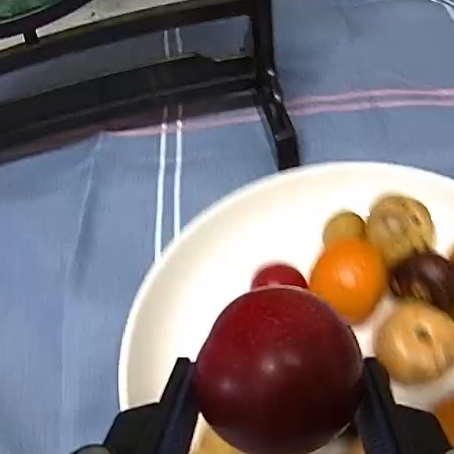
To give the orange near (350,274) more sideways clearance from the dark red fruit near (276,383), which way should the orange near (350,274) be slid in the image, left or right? right
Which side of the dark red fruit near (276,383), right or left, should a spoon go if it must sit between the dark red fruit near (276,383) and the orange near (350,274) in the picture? right
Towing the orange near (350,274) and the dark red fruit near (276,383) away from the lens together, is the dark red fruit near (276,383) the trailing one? yes
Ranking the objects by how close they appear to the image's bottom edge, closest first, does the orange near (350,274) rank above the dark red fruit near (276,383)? no
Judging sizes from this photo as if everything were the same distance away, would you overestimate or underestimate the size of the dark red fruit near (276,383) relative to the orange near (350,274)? overestimate
